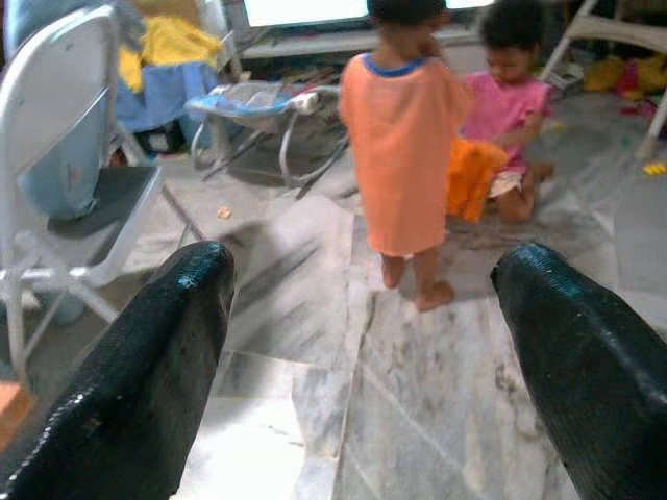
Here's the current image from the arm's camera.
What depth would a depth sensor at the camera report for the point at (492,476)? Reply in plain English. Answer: Estimated at 30.8 in.
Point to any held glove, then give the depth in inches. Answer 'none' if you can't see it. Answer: none
